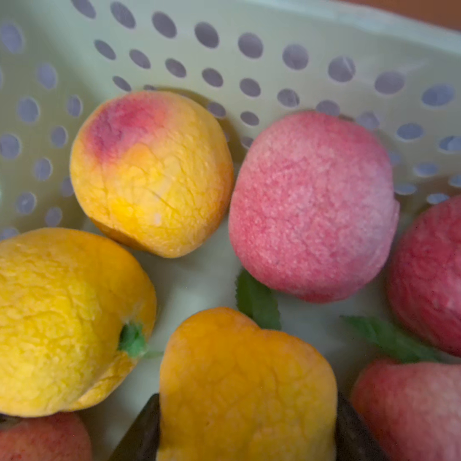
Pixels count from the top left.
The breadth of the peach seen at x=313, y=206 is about 6 cm.
